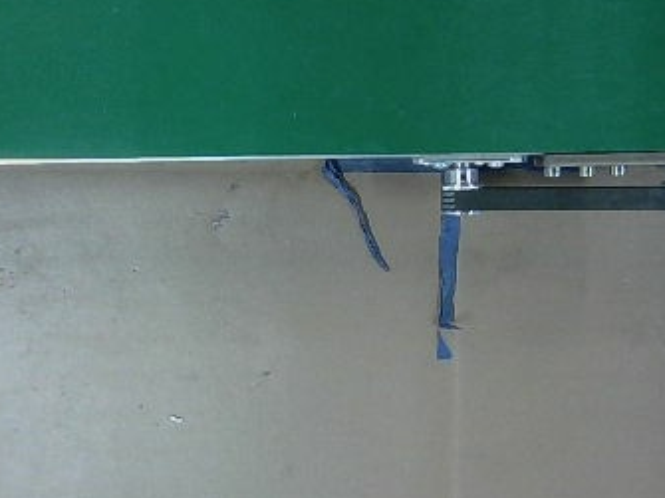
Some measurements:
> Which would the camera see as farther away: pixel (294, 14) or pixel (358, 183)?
pixel (358, 183)
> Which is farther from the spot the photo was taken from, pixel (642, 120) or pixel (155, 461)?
pixel (155, 461)
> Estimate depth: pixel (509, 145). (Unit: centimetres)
approximately 39.1 cm
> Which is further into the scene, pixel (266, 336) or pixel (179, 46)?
pixel (266, 336)
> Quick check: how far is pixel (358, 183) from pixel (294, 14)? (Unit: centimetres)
approximately 10.4 cm
